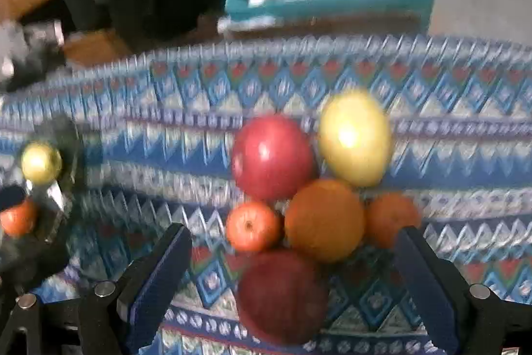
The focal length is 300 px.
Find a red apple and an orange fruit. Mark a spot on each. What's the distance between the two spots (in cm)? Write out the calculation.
Red apple: at (274, 162), depth ≈ 22.7 cm
Orange fruit: at (324, 214), depth ≈ 21.2 cm
Gap across the image ≈ 5.3 cm
Depth gap = 22.7 - 21.2 = 1.5 cm
Total distance = sqrt(gap across the image^2 + depth gap^2) = sqrt(5.3^2 + 1.5^2) = 5.5 cm
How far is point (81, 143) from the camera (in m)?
0.306
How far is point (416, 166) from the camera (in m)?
0.268
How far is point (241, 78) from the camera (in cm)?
33.2
